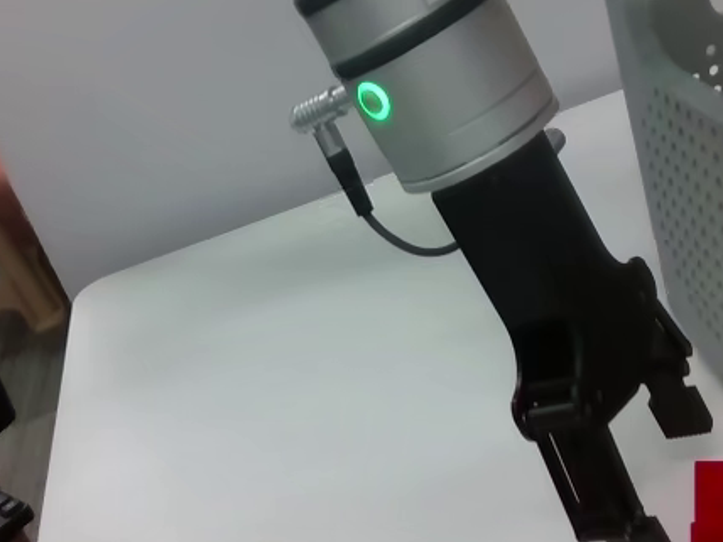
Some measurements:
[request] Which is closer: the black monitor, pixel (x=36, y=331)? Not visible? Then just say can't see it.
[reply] can't see it
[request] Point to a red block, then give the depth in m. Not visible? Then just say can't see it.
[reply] (x=712, y=515), 0.39 meters
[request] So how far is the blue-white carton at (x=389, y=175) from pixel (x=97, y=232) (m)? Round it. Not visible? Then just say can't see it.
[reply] can't see it
